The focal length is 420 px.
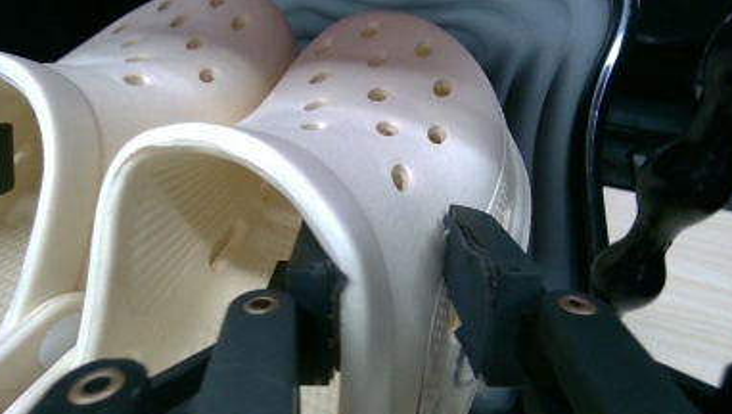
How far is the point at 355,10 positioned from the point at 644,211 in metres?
0.23

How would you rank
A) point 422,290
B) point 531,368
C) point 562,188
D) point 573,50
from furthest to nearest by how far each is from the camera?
point 573,50, point 562,188, point 422,290, point 531,368

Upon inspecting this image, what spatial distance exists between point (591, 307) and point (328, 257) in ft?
0.15

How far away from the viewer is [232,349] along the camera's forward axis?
6.0cm

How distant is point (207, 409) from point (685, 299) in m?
0.40

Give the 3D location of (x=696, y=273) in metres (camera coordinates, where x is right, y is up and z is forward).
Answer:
(0.283, -0.057, 0.358)

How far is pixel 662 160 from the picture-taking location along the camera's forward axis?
9.0 cm

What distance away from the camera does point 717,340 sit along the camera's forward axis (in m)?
0.30

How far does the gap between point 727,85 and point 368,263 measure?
7.2 centimetres

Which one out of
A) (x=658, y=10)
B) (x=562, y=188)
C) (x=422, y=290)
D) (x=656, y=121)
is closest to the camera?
(x=422, y=290)

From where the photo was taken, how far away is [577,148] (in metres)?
0.20

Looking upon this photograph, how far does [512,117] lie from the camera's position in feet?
0.74

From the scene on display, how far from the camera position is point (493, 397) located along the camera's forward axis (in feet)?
0.47

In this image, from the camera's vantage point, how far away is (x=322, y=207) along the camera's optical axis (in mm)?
82

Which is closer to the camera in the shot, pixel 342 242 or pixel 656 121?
pixel 342 242

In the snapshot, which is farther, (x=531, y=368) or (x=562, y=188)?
(x=562, y=188)

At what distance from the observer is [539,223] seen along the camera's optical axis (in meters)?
0.19

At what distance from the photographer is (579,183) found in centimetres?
19.3

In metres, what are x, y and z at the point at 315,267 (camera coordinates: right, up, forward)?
(-0.010, -0.011, 0.078)

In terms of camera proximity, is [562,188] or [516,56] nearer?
[562,188]

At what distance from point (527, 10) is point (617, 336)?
0.24 m

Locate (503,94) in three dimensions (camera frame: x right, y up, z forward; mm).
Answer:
(76, 63, 235)

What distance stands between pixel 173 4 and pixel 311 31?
108mm
